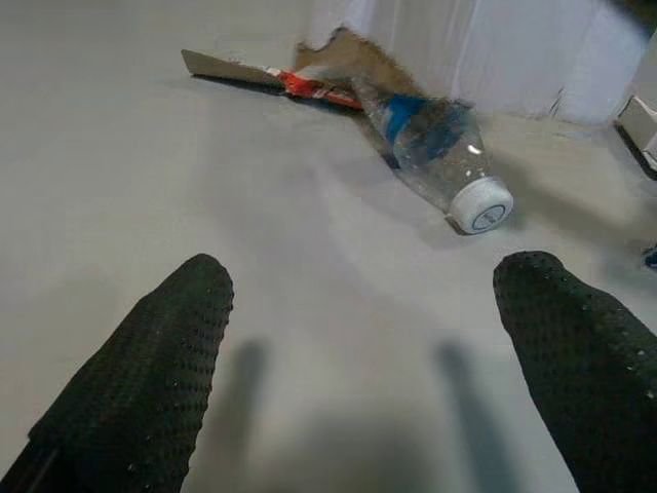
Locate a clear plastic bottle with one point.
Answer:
(437, 154)

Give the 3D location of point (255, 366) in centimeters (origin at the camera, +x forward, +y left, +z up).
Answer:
(15.9, 2.9, -4.6)

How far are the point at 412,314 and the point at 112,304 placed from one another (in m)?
0.126

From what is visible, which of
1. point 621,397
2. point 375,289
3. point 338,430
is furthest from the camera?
point 375,289

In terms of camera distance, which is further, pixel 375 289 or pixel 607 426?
pixel 375 289

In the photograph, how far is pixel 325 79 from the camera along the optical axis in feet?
0.964

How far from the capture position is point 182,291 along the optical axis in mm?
80

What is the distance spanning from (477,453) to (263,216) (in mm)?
148

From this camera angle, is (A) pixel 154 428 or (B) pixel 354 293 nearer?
(A) pixel 154 428

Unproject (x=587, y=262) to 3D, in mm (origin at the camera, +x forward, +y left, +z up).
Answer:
(228, -141, -10)

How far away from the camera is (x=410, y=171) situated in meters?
0.246

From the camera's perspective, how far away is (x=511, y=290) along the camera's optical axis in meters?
0.094

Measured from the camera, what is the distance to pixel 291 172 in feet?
0.858

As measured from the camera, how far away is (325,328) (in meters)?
0.176

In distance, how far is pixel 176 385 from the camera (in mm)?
68

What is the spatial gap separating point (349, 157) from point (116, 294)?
0.167 m

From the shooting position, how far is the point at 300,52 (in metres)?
0.287
